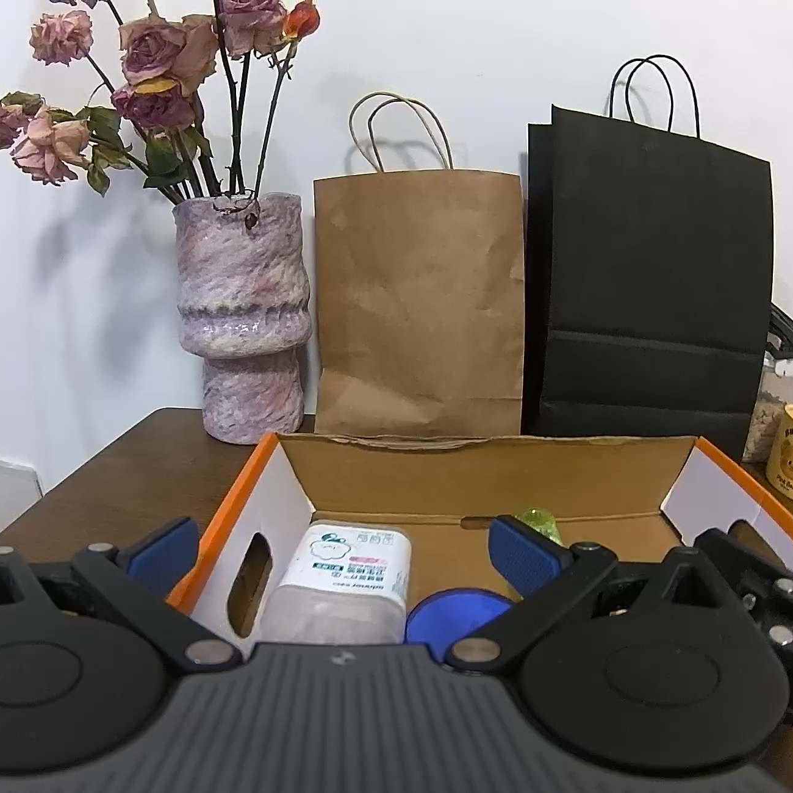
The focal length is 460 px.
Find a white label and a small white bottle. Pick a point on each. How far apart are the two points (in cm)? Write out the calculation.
White label: at (355, 560), depth ≈ 21.9 cm
Small white bottle: at (342, 590), depth ≈ 19.8 cm
Gap in the image plane ≈ 1.0 cm
Depth gap = 21.9 - 19.8 = 2.1 cm
Straight-line distance = sqrt(gap in the image plane^2 + depth gap^2) = sqrt(1.0^2 + 2.1^2) = 2.3 cm
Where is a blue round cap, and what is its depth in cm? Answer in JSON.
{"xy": [447, 615], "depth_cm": 21.8}
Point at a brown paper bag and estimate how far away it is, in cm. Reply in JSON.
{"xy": [420, 254], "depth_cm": 40.6}
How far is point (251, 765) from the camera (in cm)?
3.7
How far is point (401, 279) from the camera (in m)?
0.42
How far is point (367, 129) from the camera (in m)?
0.42
